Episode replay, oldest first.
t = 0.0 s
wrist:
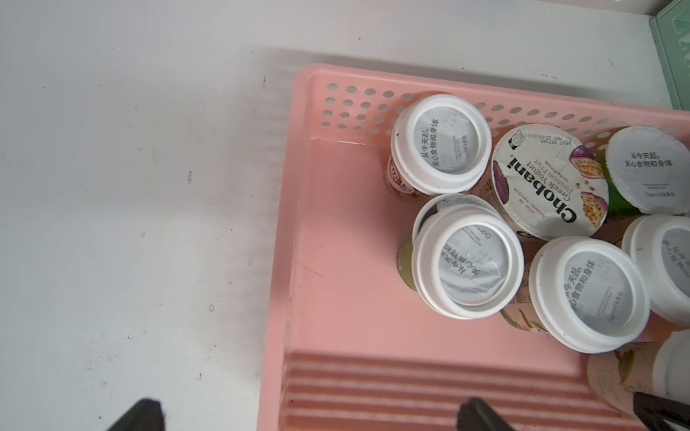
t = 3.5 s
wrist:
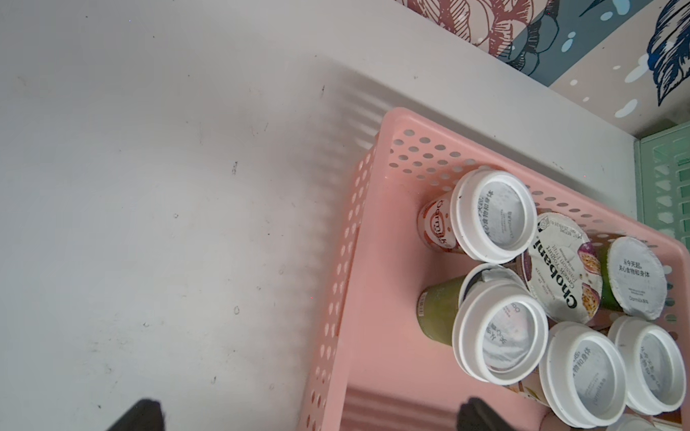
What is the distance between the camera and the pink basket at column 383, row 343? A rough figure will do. Estimated at 301mm.
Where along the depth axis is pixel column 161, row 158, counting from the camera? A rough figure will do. 262mm, roughly.
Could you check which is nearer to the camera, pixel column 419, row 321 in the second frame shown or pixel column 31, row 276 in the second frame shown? Pixel column 31, row 276 in the second frame shown, it seems.
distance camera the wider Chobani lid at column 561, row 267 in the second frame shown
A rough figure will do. Depth: 329mm.
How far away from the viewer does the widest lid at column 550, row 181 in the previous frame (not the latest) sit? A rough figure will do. Close to 289mm.
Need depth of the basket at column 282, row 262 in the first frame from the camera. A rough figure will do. 206mm or so.
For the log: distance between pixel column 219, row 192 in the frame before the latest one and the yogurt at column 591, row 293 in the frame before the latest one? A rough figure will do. Estimated: 288mm.
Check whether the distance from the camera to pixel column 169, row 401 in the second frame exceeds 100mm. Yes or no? yes
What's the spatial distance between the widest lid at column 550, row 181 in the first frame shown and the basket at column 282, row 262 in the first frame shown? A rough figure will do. Around 222mm, point to point.
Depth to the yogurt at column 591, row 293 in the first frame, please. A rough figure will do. Somewhere near 245mm.
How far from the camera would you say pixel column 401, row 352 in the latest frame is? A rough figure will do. It's about 306mm away.
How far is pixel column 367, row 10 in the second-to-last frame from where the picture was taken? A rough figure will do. About 388mm from the camera.
